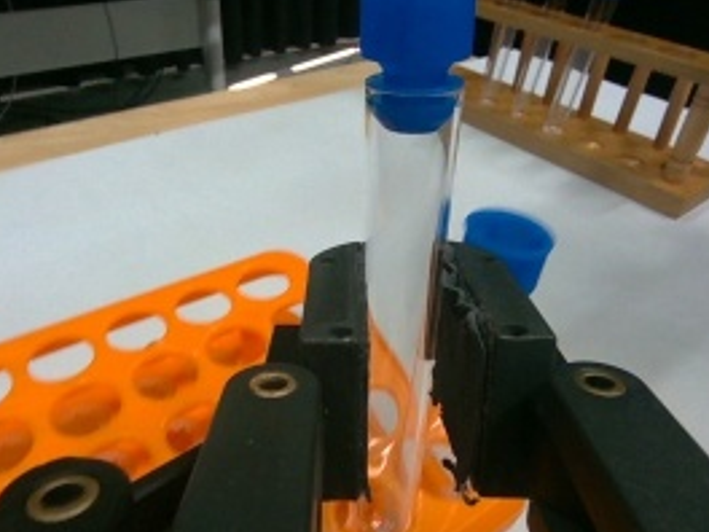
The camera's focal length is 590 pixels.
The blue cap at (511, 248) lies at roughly 91 millimetres from the camera.
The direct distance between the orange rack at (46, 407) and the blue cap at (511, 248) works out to 129 millimetres.
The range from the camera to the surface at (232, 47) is 2316 millimetres.
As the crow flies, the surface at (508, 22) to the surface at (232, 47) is 2120 millimetres.
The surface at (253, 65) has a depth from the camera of 2373 millimetres.
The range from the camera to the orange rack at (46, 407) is 153 millimetres.
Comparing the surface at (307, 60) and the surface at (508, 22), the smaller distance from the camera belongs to the surface at (508, 22).
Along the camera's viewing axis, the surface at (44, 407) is 153 millimetres out.
